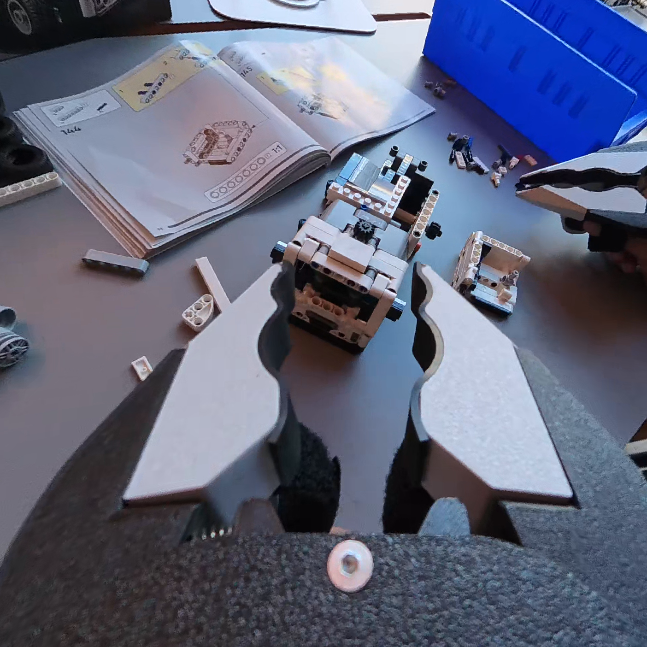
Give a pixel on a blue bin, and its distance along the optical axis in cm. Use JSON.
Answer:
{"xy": [536, 57], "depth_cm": 38.5}

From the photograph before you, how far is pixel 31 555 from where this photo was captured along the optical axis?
0.060 m

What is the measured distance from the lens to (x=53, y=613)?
0.176ft

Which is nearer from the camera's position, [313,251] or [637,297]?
[313,251]

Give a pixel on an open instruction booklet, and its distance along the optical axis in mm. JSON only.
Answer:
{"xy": [182, 143], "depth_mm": 323}

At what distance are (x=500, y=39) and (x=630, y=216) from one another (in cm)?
28.5

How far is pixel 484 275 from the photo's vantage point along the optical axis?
1.027 feet

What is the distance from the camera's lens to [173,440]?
0.244 feet

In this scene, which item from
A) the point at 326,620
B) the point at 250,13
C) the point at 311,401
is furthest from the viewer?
the point at 250,13

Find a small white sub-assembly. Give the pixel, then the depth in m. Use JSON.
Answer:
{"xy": [488, 272], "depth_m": 0.316}

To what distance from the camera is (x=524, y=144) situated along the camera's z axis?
0.437 meters

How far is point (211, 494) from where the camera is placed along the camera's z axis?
0.066m

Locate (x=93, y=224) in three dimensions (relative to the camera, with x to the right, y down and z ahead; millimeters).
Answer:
(-163, -73, 280)

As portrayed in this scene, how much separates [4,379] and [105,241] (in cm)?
10.5

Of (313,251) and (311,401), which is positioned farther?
(311,401)

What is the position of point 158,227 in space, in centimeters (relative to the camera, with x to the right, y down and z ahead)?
(-11.6, -7.1, 27.6)

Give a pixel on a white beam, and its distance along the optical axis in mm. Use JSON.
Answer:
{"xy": [12, 192], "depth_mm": 274}

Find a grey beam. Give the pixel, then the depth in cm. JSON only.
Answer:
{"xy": [114, 262], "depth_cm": 26.2}

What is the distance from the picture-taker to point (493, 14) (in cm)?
39.6

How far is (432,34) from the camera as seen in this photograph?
0.469 meters

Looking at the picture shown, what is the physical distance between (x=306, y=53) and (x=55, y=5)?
239 millimetres

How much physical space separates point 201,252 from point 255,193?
0.069 meters
